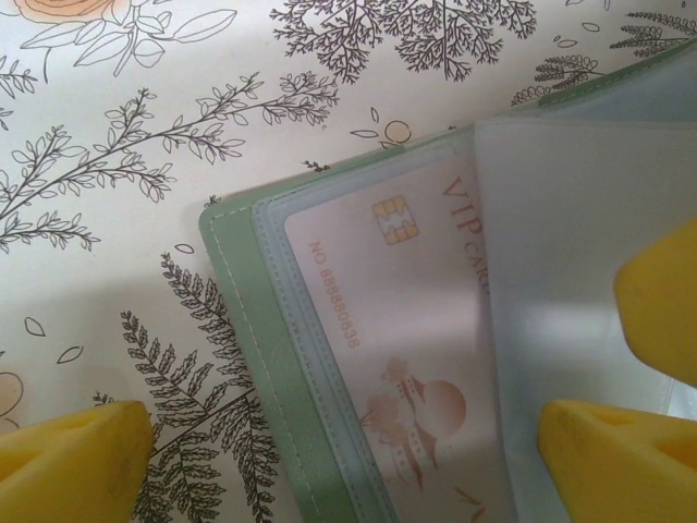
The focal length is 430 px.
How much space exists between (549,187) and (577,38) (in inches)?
2.26

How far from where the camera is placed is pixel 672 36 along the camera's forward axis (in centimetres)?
13.2

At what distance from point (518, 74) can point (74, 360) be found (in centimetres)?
14.8

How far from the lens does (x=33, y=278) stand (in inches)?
4.40

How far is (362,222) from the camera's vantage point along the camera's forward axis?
0.350 feet

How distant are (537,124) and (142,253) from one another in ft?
0.37

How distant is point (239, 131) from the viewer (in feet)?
0.40

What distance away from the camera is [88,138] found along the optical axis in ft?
0.40

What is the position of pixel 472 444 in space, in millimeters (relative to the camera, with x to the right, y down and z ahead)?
(28, 42, 98)

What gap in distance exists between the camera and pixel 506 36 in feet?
0.43

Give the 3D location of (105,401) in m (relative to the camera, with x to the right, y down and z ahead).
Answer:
(-0.062, 0.035, 0.106)

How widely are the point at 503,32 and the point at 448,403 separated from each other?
112 millimetres

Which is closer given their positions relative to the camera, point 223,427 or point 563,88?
point 223,427

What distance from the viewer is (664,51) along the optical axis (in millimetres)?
127

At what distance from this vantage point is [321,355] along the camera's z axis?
100 mm

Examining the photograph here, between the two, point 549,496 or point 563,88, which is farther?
point 563,88

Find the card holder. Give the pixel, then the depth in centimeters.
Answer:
(267, 298), 10.3 centimeters

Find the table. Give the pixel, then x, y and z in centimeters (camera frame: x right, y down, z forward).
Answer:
[110, 163], at (-6.8, -2.8, 11.9)
